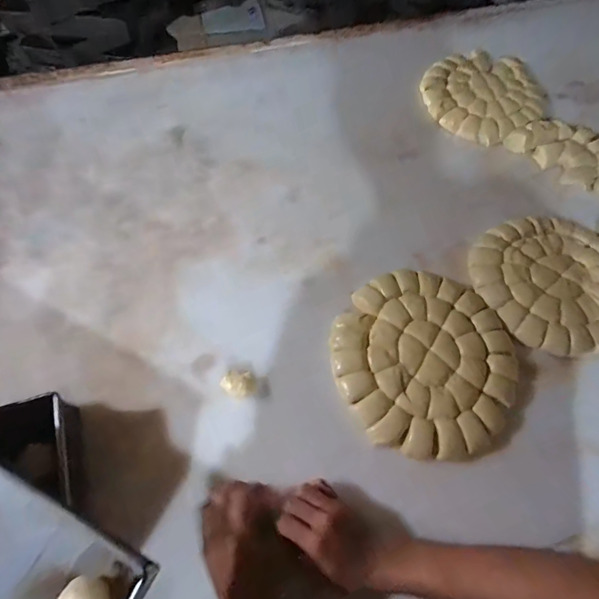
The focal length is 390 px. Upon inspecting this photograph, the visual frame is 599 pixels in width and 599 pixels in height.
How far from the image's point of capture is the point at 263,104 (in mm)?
874

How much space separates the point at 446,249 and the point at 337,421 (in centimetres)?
36.9

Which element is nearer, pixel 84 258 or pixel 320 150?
pixel 84 258

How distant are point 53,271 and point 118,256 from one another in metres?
0.105

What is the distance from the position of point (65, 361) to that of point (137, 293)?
0.144 m

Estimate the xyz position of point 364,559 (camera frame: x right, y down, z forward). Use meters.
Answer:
(0.072, 0.288, 0.431)

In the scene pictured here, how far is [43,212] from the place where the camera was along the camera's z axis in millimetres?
695

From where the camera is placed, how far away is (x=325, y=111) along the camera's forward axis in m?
0.858

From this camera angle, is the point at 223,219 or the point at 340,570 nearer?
the point at 340,570

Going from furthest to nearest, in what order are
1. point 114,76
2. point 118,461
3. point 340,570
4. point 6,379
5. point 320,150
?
1. point 114,76
2. point 320,150
3. point 6,379
4. point 118,461
5. point 340,570

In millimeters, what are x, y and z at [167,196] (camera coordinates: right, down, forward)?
(-246, -192, 728)

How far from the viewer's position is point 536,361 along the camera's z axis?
0.600m

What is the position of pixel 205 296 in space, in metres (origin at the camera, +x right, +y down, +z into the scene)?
(-0.155, -0.004, 0.639)

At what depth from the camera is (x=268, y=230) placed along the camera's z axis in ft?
2.293

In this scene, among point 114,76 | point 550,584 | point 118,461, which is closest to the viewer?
point 550,584

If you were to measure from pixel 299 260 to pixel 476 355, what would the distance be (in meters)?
0.321

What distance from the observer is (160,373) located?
0.569 meters

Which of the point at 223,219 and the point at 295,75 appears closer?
the point at 223,219

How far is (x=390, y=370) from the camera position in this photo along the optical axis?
56.7 cm

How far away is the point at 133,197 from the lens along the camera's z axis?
718mm

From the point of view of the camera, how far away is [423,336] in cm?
58.6

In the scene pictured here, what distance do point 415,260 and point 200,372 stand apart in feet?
1.336

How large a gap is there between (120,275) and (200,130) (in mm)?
373
